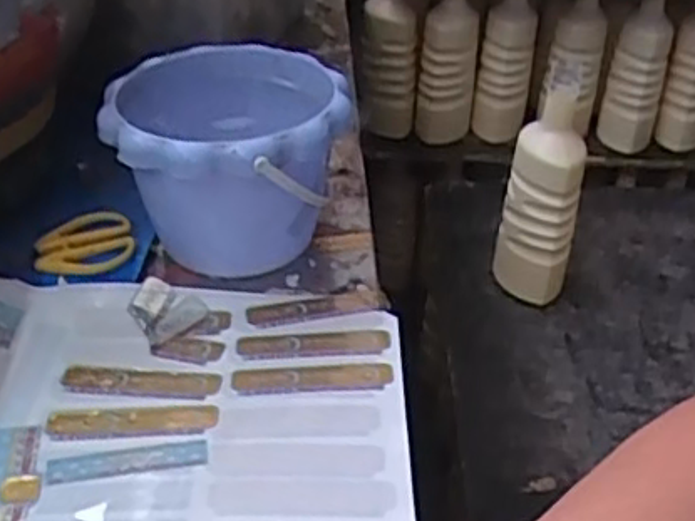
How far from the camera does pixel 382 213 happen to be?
1374 millimetres

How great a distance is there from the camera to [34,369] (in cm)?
54.7

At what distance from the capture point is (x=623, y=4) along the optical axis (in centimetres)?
122.4

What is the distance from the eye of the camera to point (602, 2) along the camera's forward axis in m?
1.222

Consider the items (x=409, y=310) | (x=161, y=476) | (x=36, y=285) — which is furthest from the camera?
(x=409, y=310)

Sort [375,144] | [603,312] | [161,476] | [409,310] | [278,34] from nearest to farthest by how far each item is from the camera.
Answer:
[161,476] < [278,34] < [603,312] < [375,144] < [409,310]

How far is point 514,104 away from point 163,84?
809mm

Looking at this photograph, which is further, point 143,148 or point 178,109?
point 178,109

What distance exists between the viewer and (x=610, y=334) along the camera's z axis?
98.4 centimetres

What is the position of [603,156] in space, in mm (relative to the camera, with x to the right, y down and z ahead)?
(364, -147, 1334)

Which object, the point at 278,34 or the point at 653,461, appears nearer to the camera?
the point at 653,461

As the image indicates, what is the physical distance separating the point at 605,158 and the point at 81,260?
2.975 feet

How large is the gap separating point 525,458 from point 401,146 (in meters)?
0.603

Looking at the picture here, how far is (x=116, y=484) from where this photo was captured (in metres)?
0.474

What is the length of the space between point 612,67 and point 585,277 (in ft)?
1.243

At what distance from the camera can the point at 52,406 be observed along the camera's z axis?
520mm

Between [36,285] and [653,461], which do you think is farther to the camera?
[36,285]

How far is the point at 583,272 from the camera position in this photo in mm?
1086

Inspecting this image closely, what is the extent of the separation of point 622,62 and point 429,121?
276 mm

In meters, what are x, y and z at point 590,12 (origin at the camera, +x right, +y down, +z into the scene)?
(0.316, -0.321, 1.230)

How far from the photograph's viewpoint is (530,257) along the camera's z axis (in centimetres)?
99.5

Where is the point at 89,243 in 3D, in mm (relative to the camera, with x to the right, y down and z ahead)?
(-171, -11, 623)

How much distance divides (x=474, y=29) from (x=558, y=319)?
1.413 feet
